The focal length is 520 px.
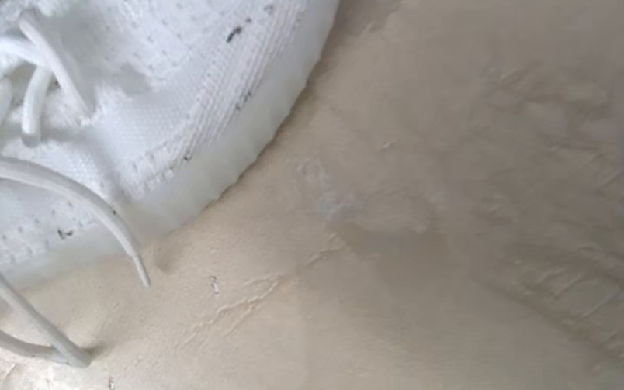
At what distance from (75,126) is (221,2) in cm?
5.6

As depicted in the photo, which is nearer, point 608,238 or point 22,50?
point 22,50

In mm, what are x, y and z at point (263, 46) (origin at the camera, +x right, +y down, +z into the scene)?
(-16, -40, 159)

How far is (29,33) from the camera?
138 mm

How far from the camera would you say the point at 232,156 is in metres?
0.169

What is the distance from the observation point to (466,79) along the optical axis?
0.604ft

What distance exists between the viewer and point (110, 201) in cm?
15.3

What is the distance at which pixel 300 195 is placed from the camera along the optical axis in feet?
0.602

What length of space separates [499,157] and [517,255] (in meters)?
0.028

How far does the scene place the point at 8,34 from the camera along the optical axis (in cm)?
14.2

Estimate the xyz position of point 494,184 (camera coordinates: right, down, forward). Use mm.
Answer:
(52, -2, 183)

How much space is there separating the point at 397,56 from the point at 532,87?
0.128 ft

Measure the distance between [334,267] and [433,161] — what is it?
0.043m

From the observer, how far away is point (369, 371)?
0.180m

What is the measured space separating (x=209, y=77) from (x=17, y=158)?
0.063 m

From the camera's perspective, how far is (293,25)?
0.161 metres

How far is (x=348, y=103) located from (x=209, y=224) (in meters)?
0.059

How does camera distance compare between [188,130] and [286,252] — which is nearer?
[188,130]

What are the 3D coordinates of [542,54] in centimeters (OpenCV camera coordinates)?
(6.4, -3.8, 18.4)

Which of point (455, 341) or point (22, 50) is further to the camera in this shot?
point (455, 341)

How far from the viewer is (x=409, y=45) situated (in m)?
0.185
